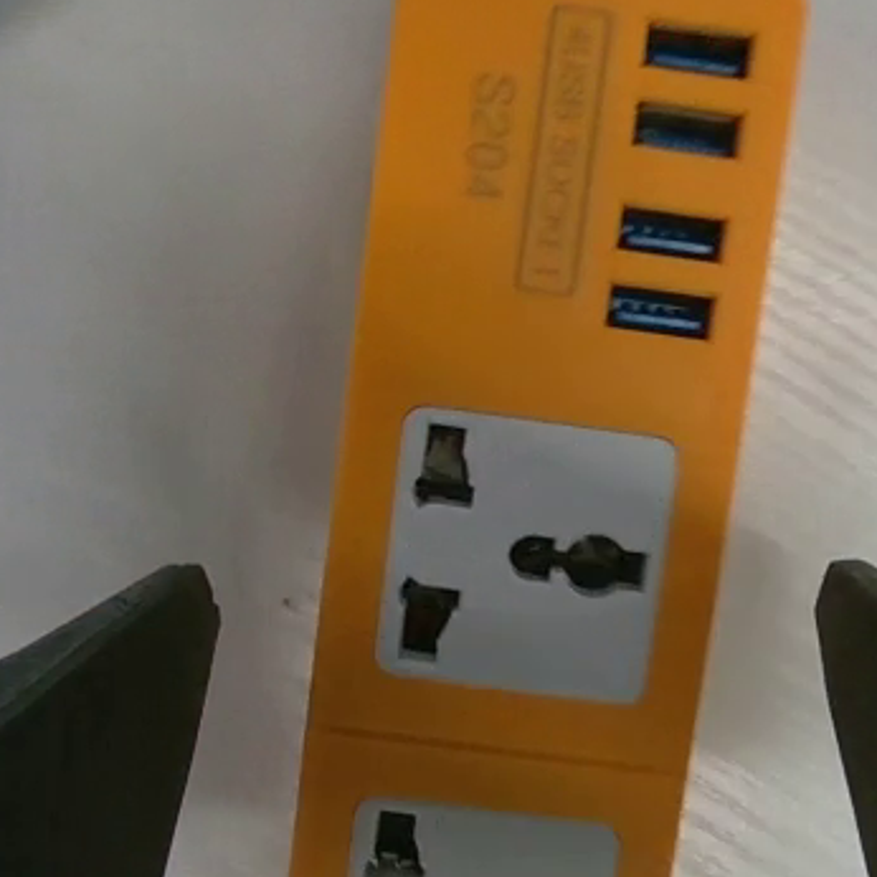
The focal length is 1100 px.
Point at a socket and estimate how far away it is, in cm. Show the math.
Position in the image: (531, 561)
Endpoints: (390, 538), (661, 575)
Apparent size = √((661 - 390)² + (575 - 538)²) = 274 px
Real size ≈ 3.4 cm
Distance from the camera = focal length × real size / apparent size = 1100 × 3.4 / 274 = 13.6 cm
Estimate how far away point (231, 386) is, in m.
0.162
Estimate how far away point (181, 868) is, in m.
0.169
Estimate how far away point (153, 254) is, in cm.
16.0
